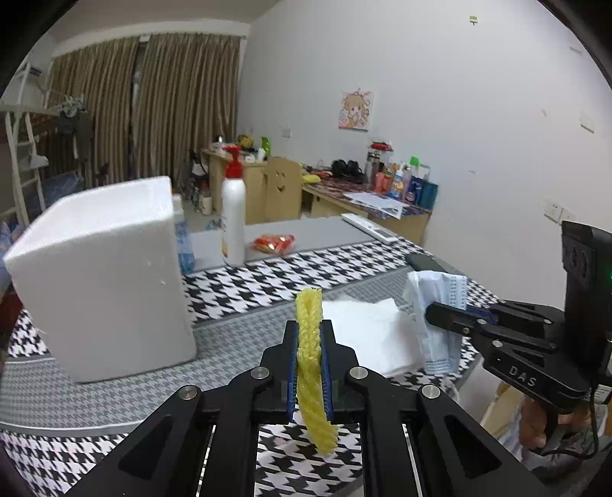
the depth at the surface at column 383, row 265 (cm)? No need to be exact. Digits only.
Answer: 47
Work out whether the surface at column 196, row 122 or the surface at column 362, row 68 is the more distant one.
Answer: surface at column 196, row 122
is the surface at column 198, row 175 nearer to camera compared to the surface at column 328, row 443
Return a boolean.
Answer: false
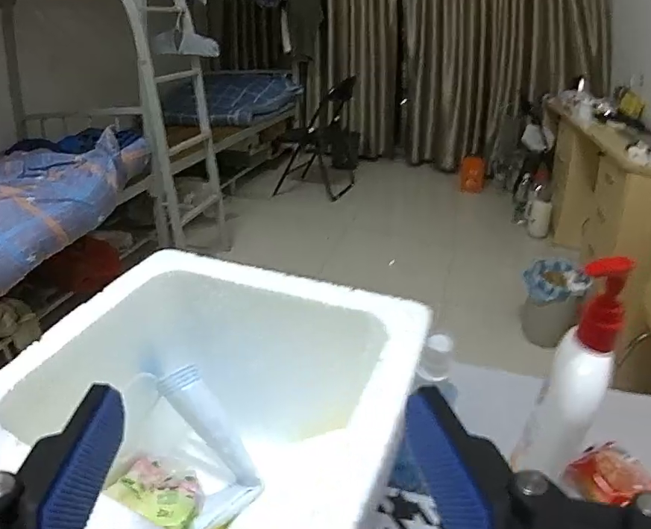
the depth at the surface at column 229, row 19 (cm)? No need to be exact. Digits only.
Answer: 344
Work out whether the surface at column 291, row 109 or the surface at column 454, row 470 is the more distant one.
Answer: surface at column 291, row 109
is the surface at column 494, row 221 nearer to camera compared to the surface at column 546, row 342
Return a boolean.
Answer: false
